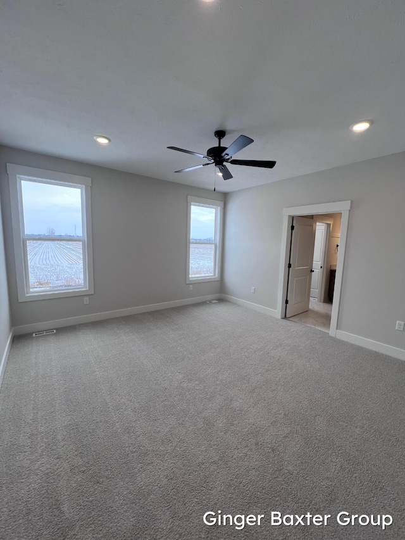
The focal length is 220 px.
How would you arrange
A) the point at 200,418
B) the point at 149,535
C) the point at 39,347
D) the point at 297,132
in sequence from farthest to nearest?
the point at 39,347 → the point at 297,132 → the point at 200,418 → the point at 149,535

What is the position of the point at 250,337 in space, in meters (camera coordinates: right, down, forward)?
(0.75, 1.06, 3.50)

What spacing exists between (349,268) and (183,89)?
3208 millimetres

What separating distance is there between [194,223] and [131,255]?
5.43ft

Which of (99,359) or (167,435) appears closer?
(167,435)

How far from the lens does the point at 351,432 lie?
1805 millimetres

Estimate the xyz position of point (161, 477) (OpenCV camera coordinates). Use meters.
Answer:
(-0.26, 1.31, 1.42)

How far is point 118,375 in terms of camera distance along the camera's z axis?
2467mm

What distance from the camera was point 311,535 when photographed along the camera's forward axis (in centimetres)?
117

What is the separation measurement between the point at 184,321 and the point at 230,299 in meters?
1.78

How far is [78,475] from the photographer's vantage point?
1.41 m

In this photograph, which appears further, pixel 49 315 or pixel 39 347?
pixel 49 315

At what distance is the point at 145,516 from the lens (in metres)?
1.21

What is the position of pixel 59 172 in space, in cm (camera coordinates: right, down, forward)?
(-220, -151, 346)

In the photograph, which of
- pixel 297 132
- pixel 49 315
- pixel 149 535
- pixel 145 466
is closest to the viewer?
pixel 149 535

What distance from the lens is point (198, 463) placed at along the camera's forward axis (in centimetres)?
151

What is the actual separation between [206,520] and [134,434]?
2.48ft

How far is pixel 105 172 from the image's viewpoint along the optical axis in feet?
12.7

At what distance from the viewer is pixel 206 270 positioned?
5602 mm

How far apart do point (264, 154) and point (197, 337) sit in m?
2.79

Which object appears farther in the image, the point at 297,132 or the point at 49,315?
the point at 49,315

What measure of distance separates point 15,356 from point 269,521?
3.10 metres

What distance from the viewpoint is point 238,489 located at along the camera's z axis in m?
1.36
